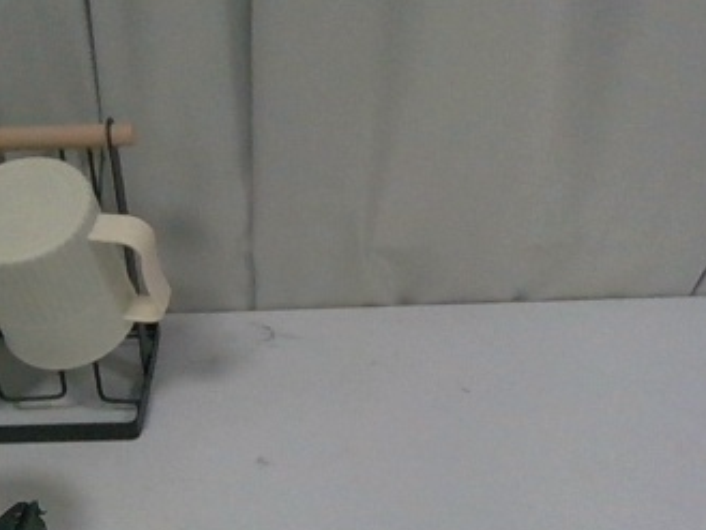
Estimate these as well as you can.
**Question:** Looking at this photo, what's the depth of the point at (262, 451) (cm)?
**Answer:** 50.5 cm or so.

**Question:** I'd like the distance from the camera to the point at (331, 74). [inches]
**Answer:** The point at (331, 74) sits about 21.1 in away.

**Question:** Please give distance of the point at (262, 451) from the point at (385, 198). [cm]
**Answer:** That's roughly 19.8 cm.

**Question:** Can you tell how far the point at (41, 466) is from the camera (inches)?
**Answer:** 19.2 in from the camera.

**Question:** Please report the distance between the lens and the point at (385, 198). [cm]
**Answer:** It's 59.8 cm away.

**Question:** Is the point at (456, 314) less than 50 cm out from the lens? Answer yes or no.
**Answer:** no

